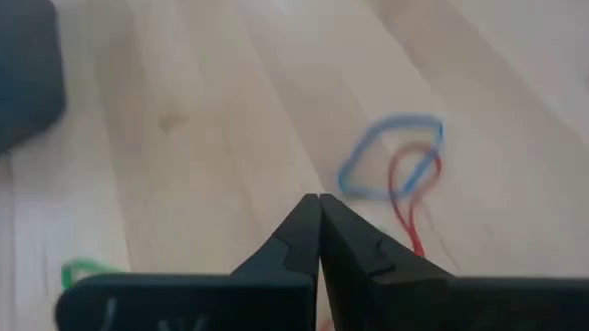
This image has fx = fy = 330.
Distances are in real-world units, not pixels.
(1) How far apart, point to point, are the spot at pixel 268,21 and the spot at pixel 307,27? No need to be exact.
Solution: 4 cm
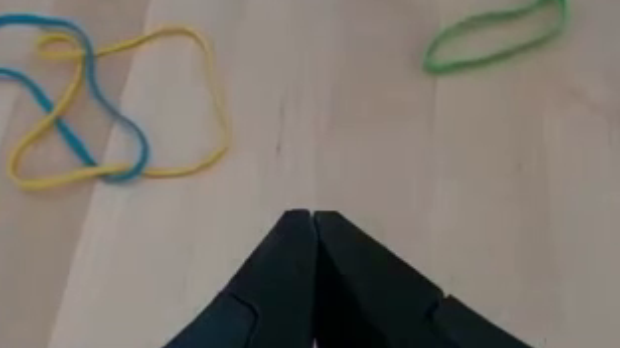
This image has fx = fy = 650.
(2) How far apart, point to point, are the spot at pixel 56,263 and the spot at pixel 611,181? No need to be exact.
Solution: 23 cm
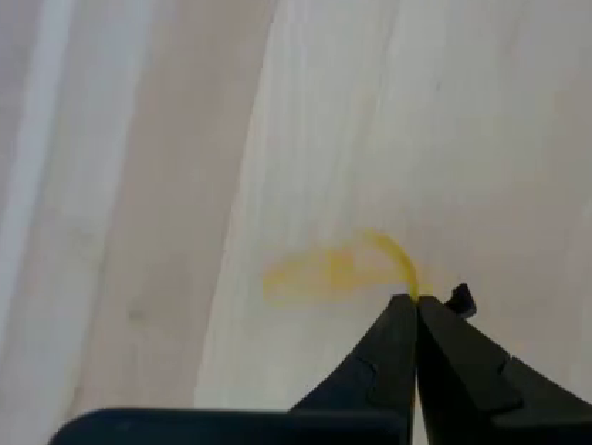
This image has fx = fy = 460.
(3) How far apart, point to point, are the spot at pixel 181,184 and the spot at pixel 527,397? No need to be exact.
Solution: 15 cm
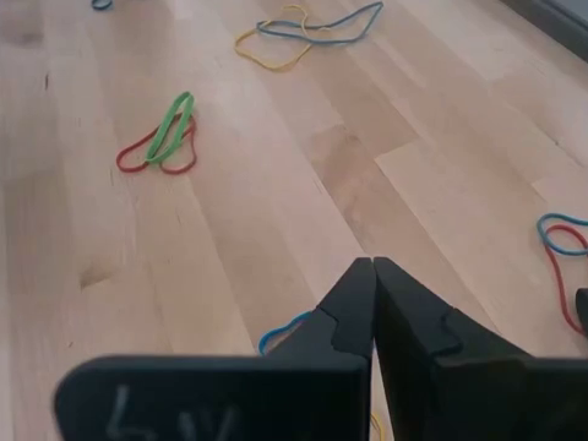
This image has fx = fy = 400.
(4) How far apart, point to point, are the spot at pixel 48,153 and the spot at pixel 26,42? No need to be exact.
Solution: 19 cm
